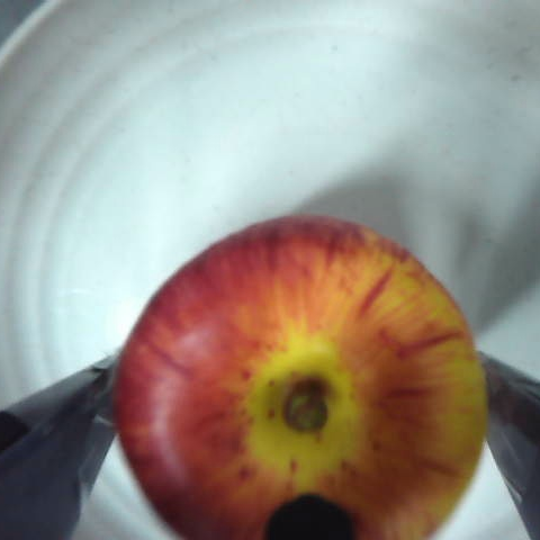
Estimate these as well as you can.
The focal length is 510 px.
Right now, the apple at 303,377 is 2.1 in from the gripper tips.
